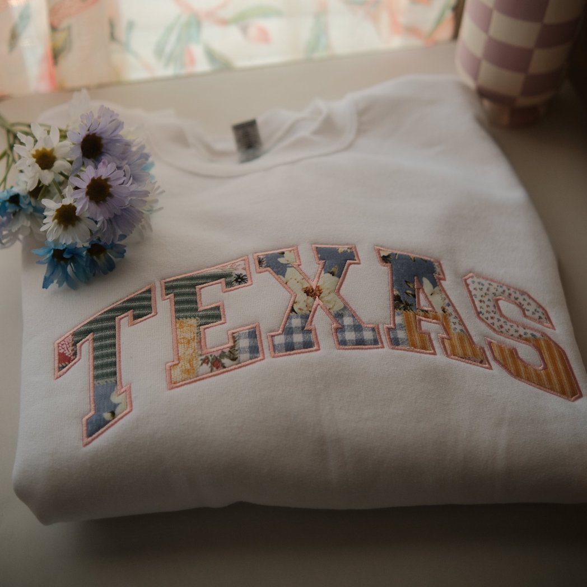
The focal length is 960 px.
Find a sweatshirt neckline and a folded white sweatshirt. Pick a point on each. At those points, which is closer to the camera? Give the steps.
Sweatshirt neckline: pixel (273, 133), depth ≈ 73.7 cm
Folded white sweatshirt: pixel (310, 327), depth ≈ 59.4 cm
Comparison: 59.4 < 73.7
Closer: folded white sweatshirt
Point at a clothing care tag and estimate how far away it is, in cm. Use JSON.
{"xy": [247, 140], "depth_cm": 72.4}
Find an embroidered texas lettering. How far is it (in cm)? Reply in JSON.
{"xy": [301, 332], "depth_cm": 59.2}
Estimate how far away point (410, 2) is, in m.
0.85
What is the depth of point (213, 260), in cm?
63.2
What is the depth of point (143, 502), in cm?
56.6
